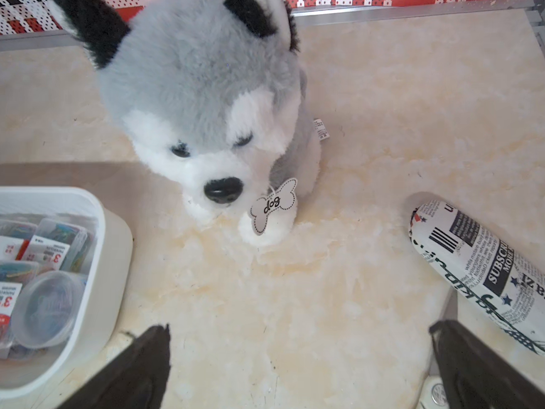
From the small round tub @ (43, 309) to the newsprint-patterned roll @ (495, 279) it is 43.6 centimetres.
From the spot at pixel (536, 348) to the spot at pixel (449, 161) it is 18.6 centimetres.
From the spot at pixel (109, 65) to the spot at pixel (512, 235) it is 37.5 centimetres.
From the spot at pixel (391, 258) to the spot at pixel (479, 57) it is 29.2 centimetres.
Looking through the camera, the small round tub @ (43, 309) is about 31.1 centimetres away.
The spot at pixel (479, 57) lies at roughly 34.4 centimetres from the camera.
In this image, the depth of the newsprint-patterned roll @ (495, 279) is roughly 23.6 centimetres.
